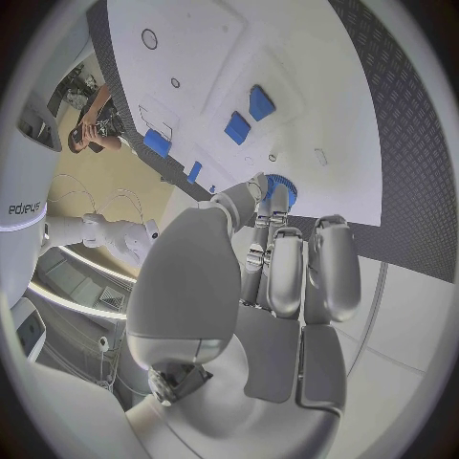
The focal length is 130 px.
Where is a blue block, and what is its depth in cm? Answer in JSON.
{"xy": [238, 128], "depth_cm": 11.5}
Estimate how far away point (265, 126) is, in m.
0.111
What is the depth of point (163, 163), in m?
0.455
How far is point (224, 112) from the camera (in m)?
0.120
